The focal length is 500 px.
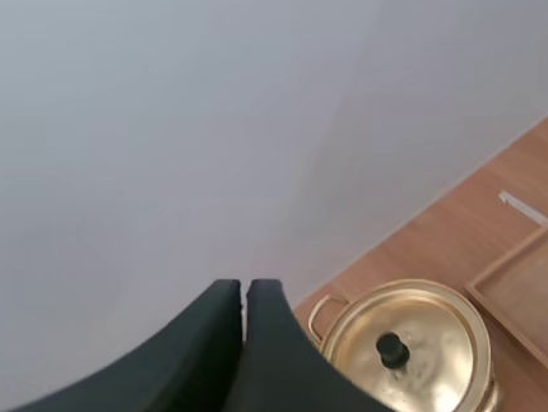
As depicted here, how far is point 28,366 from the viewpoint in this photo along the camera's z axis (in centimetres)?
56.7

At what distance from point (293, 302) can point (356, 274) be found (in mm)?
92

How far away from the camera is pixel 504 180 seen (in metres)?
0.634

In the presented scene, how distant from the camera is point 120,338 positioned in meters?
0.595

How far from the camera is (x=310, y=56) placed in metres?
0.497

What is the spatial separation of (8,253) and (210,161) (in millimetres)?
211

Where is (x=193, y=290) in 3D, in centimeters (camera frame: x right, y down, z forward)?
(-9.5, 9.9, 60.0)

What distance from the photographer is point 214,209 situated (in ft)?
1.808

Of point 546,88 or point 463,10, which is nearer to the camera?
point 463,10

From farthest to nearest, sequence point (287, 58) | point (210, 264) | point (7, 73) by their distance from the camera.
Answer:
point (210, 264) > point (287, 58) > point (7, 73)

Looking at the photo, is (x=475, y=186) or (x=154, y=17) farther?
(x=475, y=186)

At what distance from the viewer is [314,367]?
7.7 cm

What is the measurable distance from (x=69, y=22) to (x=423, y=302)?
1.354 feet

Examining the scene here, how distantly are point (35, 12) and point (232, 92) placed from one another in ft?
0.596

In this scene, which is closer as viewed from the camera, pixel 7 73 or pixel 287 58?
pixel 7 73

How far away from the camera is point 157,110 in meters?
0.468

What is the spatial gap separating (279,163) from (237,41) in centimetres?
14.7

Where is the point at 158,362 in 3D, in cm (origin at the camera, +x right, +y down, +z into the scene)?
(-1.7, 2.4, 7.8)

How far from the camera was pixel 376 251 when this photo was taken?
2.184 feet

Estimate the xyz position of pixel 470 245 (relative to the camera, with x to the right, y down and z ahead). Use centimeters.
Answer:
(24.0, 4.8, 59.6)

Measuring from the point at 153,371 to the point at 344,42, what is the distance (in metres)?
0.478

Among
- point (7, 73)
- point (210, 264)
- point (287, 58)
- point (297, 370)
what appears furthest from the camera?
point (210, 264)

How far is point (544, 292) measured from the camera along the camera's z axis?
1.648 ft
